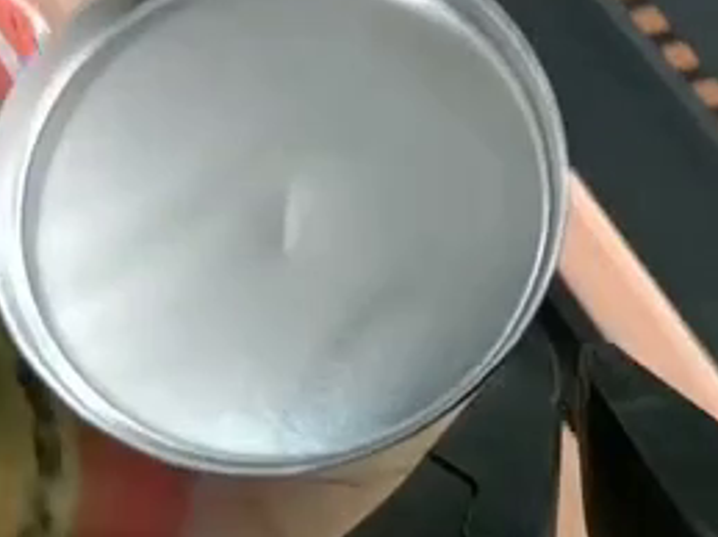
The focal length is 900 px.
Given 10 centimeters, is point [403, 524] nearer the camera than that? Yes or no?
Yes.
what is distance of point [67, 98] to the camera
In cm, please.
12.0
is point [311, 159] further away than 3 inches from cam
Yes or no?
Yes.
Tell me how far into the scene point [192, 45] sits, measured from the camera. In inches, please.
4.7
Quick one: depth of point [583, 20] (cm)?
64.2
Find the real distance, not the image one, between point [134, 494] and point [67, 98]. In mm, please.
100
